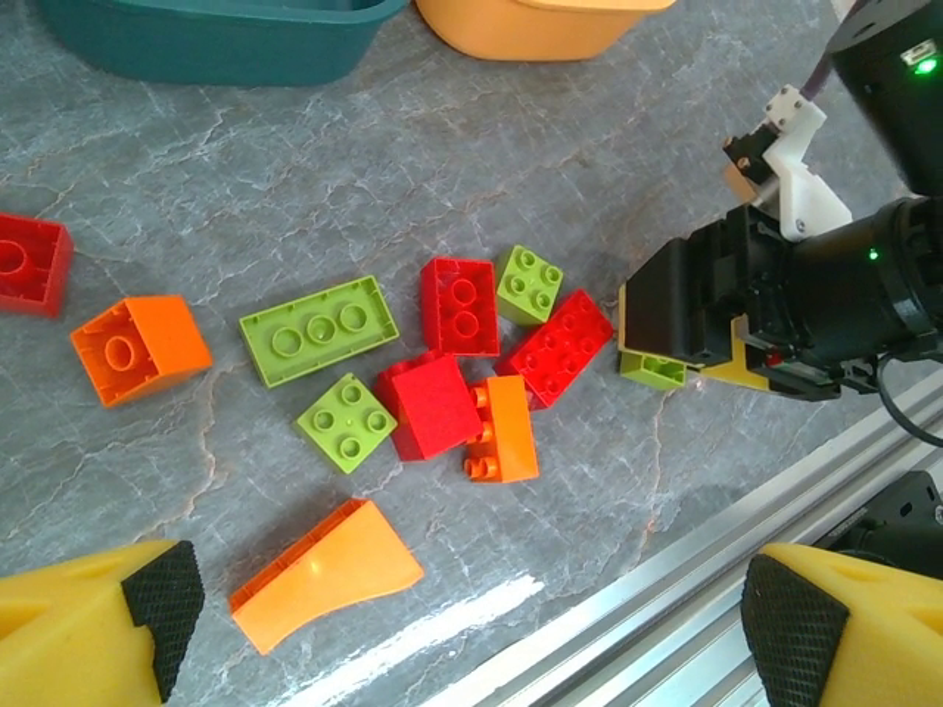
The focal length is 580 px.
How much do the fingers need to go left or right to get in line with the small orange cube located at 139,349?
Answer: Left 12.4 centimeters.
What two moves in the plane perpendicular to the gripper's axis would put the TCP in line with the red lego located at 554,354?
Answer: Right 4.2 centimeters, then down 5.7 centimeters.
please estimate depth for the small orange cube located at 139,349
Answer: ~21.4 centimeters.
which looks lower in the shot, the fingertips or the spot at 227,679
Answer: The spot at 227,679.
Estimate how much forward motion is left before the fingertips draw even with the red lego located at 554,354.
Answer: ~19.9 centimeters.
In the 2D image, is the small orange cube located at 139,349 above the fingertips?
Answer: Yes.
